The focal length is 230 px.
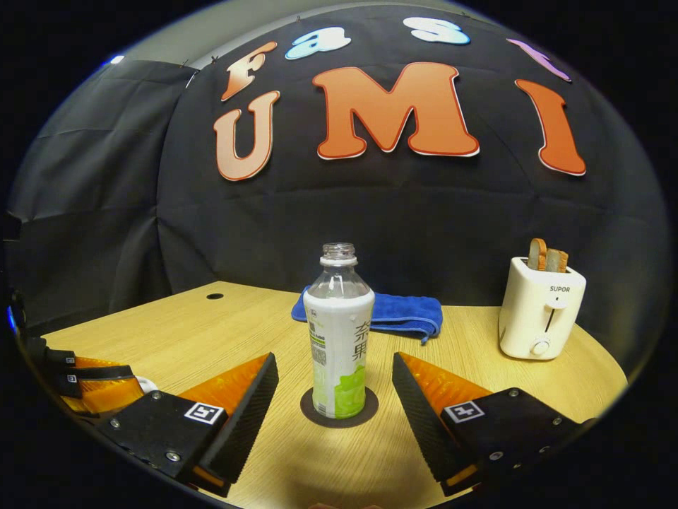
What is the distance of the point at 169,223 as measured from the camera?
72.7cm

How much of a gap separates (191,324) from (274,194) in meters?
0.43

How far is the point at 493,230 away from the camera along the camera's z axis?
406 mm

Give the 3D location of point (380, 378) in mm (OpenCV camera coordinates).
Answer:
(60, 200, 276)

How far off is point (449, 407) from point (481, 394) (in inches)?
0.99

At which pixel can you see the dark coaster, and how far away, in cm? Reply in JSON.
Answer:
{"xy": [339, 423], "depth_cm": 18.7}

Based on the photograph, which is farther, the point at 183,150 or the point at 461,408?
the point at 183,150

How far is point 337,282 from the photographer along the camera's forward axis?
6.65 inches

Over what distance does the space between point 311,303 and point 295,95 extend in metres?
0.62

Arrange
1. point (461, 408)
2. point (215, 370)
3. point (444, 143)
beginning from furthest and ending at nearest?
1. point (444, 143)
2. point (215, 370)
3. point (461, 408)

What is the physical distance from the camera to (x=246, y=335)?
0.38 meters

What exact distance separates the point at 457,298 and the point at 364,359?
1.307 feet

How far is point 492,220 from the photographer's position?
1.315 ft

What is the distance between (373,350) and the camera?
1.151ft

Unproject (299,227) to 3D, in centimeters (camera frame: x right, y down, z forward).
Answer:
(-10.3, -7.8, 57.7)

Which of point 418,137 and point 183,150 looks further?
point 183,150

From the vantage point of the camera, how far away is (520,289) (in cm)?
26.4

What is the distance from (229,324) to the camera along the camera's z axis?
0.42 metres
